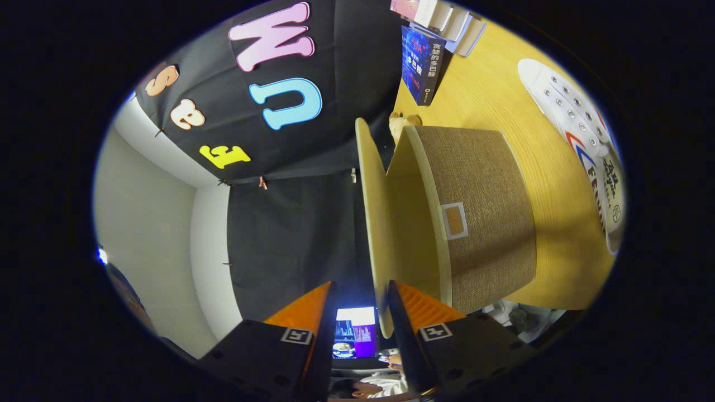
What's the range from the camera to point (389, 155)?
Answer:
115.9 cm.
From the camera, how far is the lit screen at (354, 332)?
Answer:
83.4 cm.
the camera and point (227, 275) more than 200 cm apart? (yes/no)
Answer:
No.
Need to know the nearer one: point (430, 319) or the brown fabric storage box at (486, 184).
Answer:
Point (430, 319).
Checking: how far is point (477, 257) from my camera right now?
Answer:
16.2 cm.
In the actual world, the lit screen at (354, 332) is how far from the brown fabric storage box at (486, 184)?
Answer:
109.9 cm.
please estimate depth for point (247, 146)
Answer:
89.1 cm.
